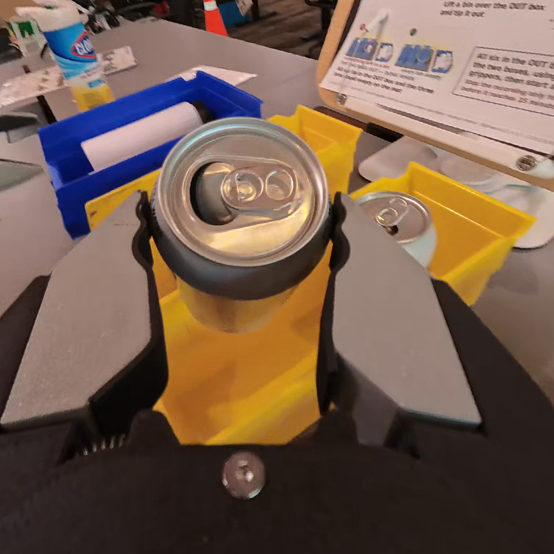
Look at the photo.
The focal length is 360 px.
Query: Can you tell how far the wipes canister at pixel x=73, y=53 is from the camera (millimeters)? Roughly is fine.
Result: 639 mm
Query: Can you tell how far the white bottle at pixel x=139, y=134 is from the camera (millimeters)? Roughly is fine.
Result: 515 mm
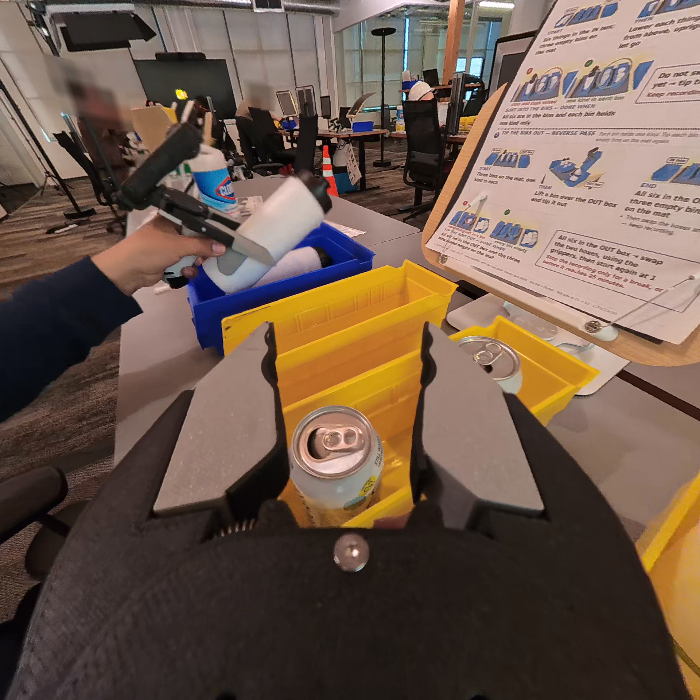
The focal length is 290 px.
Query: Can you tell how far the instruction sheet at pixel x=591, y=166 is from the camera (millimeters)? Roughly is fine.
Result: 294 mm
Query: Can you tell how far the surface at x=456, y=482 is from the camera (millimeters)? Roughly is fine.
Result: 65 mm
